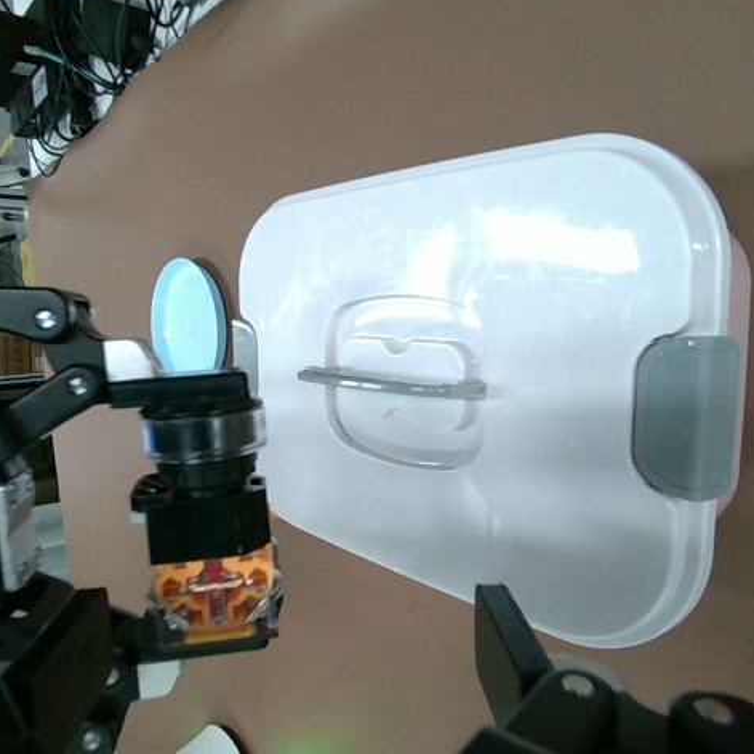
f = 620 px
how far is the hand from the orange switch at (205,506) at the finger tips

34 millimetres in a straight line.

